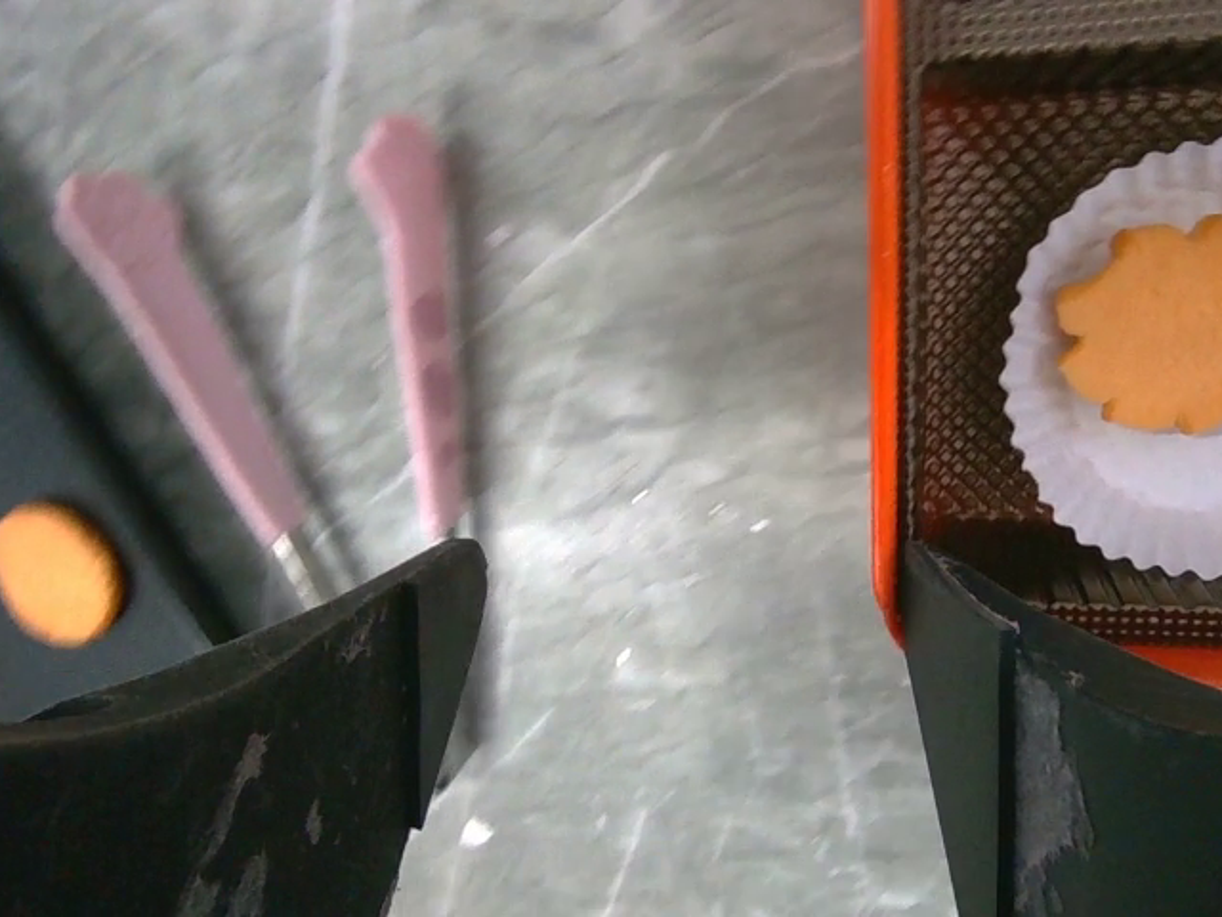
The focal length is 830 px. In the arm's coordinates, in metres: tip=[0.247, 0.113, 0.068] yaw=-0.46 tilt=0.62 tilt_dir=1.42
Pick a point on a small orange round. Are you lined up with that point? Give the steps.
Small orange round: pixel (50, 554)
Spot straight below the gripper: (751, 464)
Offset right in the image ≈ -0.211 m
Offset up in the image ≈ -0.036 m
Image right, in the arm's axes = (cos(yaw), sin(yaw)) = (cos(-0.46), sin(-0.46)) = (0.896, -0.444)
Image up, in the arm's axes = (-sin(yaw), cos(yaw)) = (0.444, 0.896)
Move = offset right × image right + offset up × image up = -0.211 × (0.896, -0.444) + (-0.036) × (0.444, 0.896) = (-0.205, 0.061) m
New position = tip + move = (0.247, 0.113) + (-0.205, 0.061) = (0.042, 0.174) m
Distance to move = √((-0.205)² + 0.061²) = 0.214 m
Lined up (within 0.02 m)? 0.214 ≥ 0.02, so no
